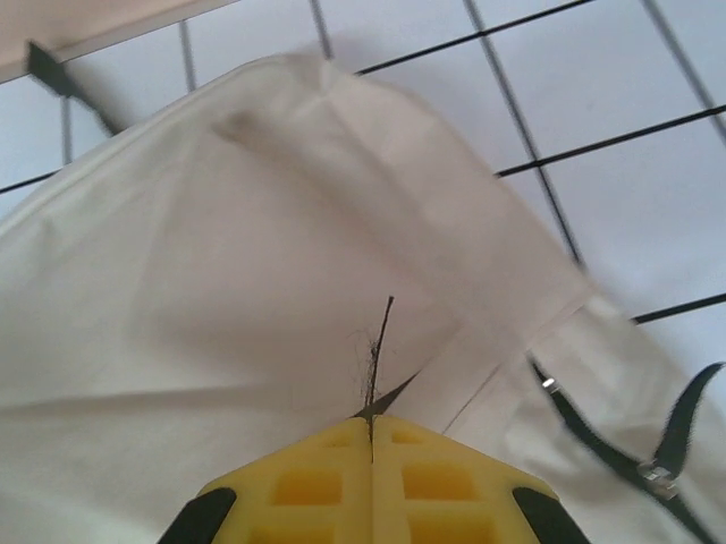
- Between point [568, 23] and the black strap @ [613, 452], how far is it? Report lengths in cm. Leave out the unit.
= 25.4
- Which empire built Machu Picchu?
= The Inca Empire built Machu Picchu in the 15th century.
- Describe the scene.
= A large off-white sheet of material with dark straps is spread over white tiles with dark grout lines. Yellow gripper fingers come in from the bottom edge, next to a small dark slit or flap and a frayed dark thread. A pinkish-beige surface shows in the top left corner.
- Let me know the depth of the black strap @ [613, 452]. Report lengths in cm. Leave out the unit.
= 20.4
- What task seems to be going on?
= Handling a pale cover, perhaps gripping its dark thread
- What's the spatial distance between point [75, 362] and point [447, 257]? Report lengths in cm. Leave out the unit.
= 21.9
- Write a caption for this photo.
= A yellow gripper reaches over a pale sheet of material lying on a white tiled surface.
